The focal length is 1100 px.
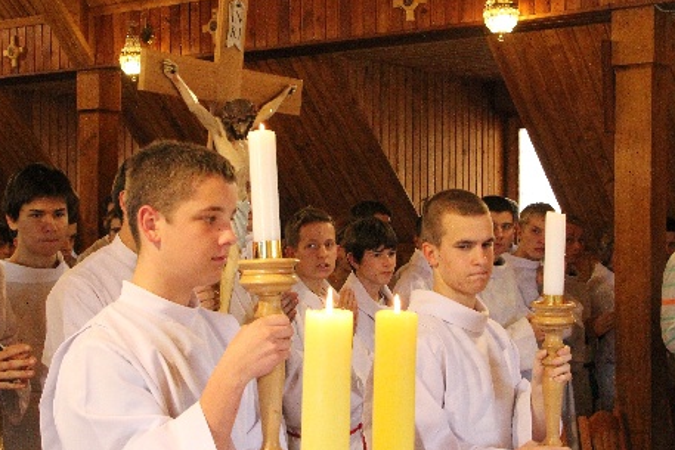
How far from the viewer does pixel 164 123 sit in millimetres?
10764

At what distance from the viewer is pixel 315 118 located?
958 centimetres

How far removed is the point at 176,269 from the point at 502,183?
9158mm

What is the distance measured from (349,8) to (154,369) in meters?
6.11

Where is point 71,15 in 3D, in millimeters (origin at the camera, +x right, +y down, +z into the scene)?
(-2184, -1723, 8996)

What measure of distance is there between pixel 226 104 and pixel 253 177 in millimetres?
2712

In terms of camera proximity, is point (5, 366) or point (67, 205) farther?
point (67, 205)

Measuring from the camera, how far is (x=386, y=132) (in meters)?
9.62

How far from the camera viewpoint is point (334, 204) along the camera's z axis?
1034 cm

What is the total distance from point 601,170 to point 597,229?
0.75 metres

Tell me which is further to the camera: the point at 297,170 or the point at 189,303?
the point at 297,170

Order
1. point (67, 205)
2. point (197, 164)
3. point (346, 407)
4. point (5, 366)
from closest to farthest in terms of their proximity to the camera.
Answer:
1. point (346, 407)
2. point (197, 164)
3. point (5, 366)
4. point (67, 205)

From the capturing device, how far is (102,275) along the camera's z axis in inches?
140

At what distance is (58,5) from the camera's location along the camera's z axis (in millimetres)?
8853

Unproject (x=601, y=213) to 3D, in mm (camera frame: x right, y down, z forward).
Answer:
(2079, -93, 8714)

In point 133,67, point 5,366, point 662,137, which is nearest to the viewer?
point 5,366

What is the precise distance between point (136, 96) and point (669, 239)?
17.4 ft

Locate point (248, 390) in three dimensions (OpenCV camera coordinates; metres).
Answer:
(-0.18, 0.34, 2.25)

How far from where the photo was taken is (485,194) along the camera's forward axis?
36.0 feet

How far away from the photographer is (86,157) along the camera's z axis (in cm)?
941

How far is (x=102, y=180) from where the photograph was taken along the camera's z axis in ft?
30.8

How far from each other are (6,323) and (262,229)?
2.95 m

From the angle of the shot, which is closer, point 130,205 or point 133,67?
point 130,205
